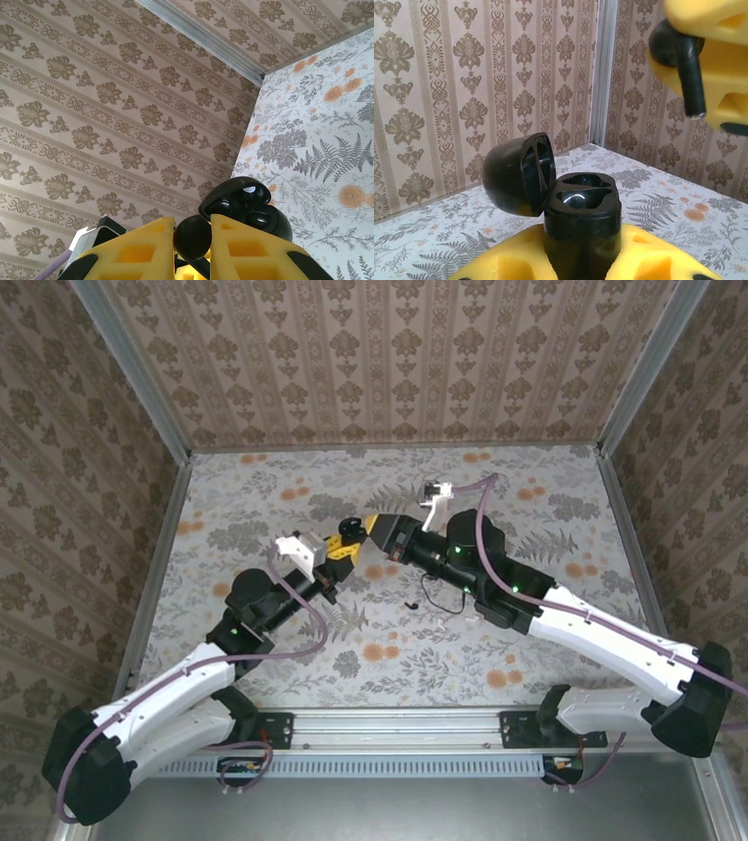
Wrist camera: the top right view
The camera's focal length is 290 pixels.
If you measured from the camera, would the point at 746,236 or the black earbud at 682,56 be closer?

The black earbud at 682,56

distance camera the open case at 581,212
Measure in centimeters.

6.8 cm

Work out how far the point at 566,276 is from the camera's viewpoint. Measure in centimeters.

7.0 cm

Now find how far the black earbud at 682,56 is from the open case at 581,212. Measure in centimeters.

4.9 cm

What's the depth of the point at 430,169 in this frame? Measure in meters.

0.622 m

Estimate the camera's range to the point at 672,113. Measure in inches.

30.4 in

